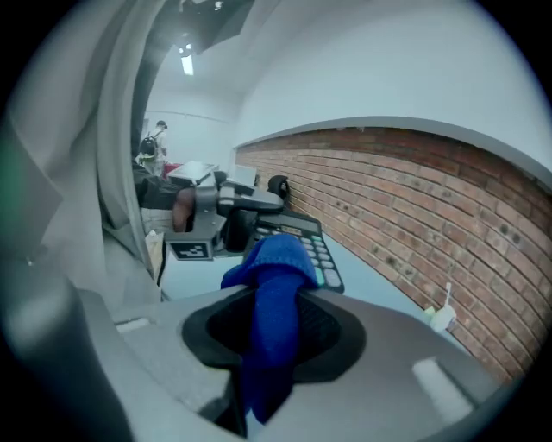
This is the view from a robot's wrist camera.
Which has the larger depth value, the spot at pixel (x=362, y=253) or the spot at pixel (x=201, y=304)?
The spot at pixel (x=362, y=253).

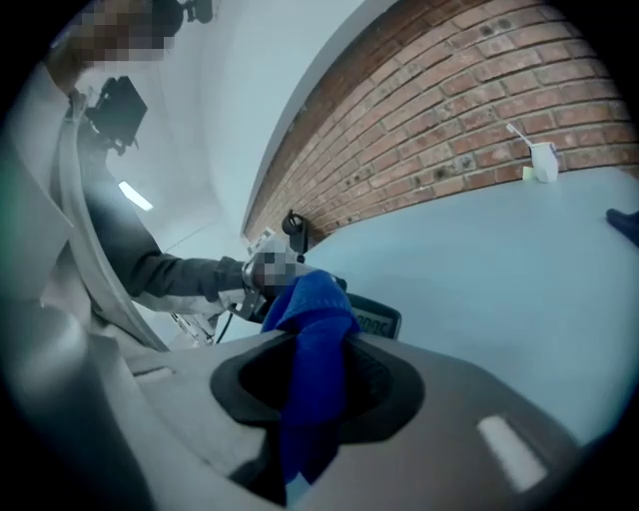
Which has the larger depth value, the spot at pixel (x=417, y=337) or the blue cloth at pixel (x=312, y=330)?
The spot at pixel (x=417, y=337).

